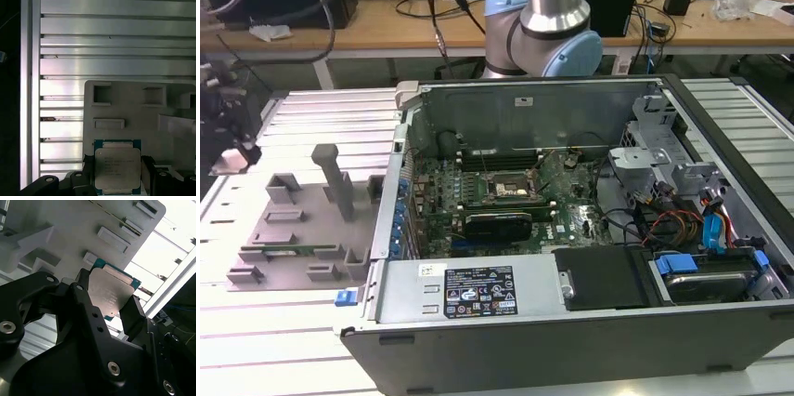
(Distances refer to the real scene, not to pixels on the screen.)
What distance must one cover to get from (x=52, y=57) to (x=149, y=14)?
210mm

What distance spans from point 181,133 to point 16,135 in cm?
114.8

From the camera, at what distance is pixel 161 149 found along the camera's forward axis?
0.987 ft

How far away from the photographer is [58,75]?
1.035 ft

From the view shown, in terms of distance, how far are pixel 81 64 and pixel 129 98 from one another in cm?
11.2

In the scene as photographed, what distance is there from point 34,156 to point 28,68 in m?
0.167

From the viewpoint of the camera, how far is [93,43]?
31.6cm

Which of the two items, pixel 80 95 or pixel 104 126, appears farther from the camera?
pixel 80 95

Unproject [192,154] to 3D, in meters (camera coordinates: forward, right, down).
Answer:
(0.301, 0.183, 0.110)

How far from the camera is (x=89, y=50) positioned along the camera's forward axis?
316mm

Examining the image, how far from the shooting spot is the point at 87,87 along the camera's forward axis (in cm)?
30.8

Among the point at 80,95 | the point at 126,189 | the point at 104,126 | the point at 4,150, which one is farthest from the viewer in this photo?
the point at 4,150

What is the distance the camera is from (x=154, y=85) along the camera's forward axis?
267 mm

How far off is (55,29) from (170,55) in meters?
0.232

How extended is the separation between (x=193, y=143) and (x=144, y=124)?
12.7 cm

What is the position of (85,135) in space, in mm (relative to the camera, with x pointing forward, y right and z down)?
(302, -23, 70)

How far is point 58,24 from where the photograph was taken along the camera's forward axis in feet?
1.043

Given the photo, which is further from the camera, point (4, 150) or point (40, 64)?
point (4, 150)

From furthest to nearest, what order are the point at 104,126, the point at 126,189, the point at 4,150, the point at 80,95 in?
the point at 4,150
the point at 80,95
the point at 104,126
the point at 126,189

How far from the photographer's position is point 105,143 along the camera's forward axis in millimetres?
150

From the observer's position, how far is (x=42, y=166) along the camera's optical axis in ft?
1.014

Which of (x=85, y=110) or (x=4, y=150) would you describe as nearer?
(x=85, y=110)

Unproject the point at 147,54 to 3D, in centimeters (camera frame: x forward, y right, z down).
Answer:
(31.4, 9.8, -8.5)
